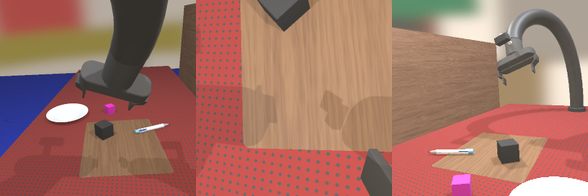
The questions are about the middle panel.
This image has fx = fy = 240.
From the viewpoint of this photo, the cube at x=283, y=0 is 12 inches away.
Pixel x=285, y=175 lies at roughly 13 inches from the camera.
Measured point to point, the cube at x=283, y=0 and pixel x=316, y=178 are 9 inches apart.
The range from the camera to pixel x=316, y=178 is 13 inches.
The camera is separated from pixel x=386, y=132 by 12 inches.
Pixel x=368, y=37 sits 13 inches from the camera.
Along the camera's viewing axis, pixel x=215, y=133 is 14 inches out.
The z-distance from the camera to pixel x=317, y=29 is 13 inches.
